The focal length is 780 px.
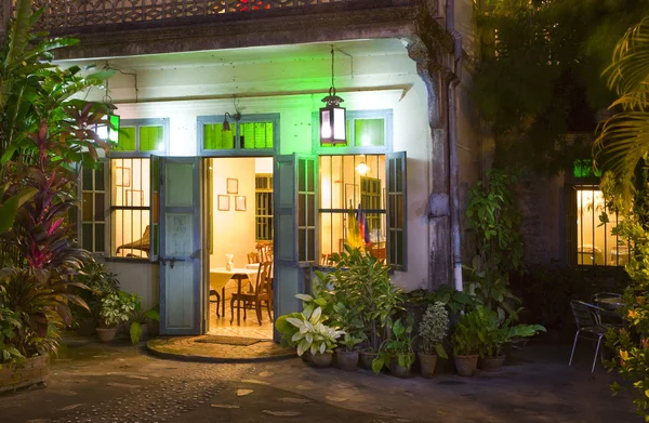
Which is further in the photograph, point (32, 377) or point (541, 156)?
point (541, 156)

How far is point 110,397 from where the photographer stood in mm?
8016

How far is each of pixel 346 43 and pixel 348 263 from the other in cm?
282

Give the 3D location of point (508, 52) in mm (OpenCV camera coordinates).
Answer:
(2752, -2372, 11586)

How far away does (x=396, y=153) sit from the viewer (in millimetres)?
9992

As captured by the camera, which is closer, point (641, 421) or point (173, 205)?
point (641, 421)

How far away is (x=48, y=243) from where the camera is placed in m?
8.55

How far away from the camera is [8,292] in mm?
8375

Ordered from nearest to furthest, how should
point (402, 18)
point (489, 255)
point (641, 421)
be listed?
point (641, 421) < point (402, 18) < point (489, 255)

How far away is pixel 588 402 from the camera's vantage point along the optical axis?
810cm

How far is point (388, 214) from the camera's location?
10.1 meters

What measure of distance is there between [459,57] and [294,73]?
226cm

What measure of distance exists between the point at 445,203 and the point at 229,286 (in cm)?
659

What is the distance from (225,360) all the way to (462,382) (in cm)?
296

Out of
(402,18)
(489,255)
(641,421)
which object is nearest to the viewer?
(641,421)

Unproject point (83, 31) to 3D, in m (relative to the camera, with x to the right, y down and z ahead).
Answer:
(-3.30, -2.46, 10.63)

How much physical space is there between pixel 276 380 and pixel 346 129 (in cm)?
350

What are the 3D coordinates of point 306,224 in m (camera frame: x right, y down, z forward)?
(-0.24, 0.18, 10.53)

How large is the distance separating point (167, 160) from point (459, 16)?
4696 mm

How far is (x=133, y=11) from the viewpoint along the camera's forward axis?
34.7 feet

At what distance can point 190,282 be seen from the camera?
11227 millimetres

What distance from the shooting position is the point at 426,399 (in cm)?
818
